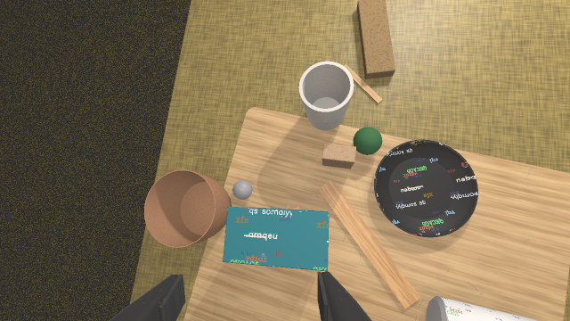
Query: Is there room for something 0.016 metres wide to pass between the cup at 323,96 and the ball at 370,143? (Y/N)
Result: Y
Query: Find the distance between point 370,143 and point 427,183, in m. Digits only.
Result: 0.101
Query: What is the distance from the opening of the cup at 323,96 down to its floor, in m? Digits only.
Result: 0.088
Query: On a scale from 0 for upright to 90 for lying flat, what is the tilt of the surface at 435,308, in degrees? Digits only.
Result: 0
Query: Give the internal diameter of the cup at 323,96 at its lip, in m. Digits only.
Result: 0.058
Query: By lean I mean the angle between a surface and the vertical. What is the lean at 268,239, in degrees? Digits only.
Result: 90
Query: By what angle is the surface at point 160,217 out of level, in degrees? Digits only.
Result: 87
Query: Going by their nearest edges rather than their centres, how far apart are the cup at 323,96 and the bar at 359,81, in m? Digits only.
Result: 0.040
